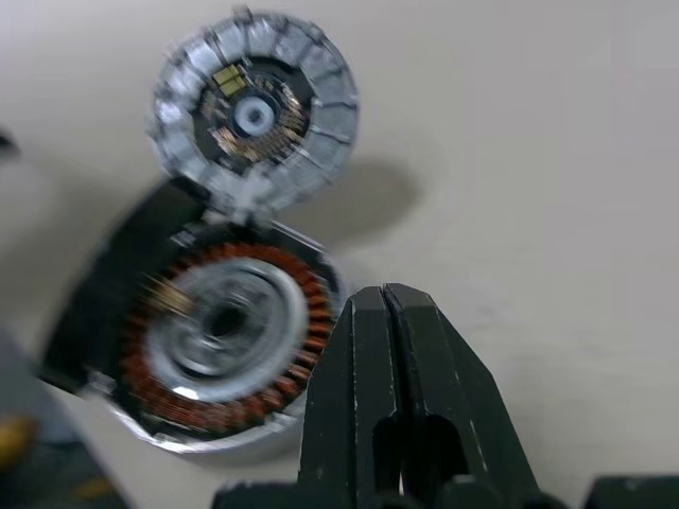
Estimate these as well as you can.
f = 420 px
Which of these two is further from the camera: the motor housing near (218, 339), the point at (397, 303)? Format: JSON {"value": "motor housing near (218, 339)"}
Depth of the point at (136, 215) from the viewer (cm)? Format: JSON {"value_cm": 15.7}
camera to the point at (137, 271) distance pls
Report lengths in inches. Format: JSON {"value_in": 6.0}
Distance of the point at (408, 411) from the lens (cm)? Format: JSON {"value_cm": 6.6}
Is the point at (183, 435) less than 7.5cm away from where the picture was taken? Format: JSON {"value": false}
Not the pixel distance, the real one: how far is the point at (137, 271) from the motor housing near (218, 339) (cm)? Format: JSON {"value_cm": 3.9}
